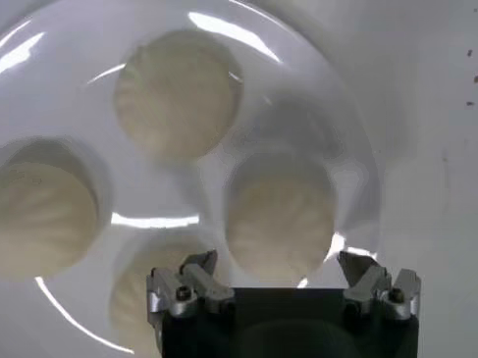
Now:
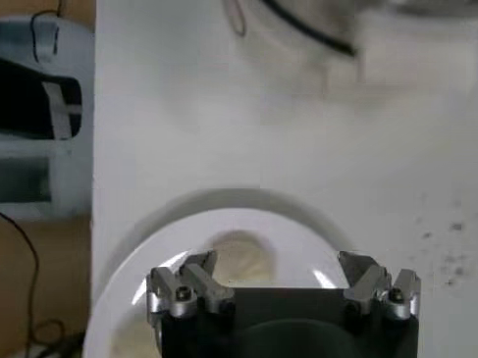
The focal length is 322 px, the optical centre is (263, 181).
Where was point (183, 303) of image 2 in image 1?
on the gripper
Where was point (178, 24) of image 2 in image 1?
out of view
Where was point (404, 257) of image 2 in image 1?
[437, 112]
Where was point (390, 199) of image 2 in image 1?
[427, 17]
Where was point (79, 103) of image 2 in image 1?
out of view
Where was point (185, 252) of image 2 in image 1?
[88, 67]
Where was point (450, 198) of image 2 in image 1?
out of view
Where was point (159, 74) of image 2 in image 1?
out of view
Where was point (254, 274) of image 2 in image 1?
[201, 114]
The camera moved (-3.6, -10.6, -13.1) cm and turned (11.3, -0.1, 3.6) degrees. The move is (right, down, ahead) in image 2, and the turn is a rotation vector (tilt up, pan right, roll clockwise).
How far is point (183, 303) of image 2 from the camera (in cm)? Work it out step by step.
Match in image 1: it moves with the camera, so can't triangulate
Depth ≈ 14.3 cm
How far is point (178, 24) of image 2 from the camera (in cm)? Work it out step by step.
Match in image 1: out of view, so can't triangulate
Depth ≈ 39.6 cm
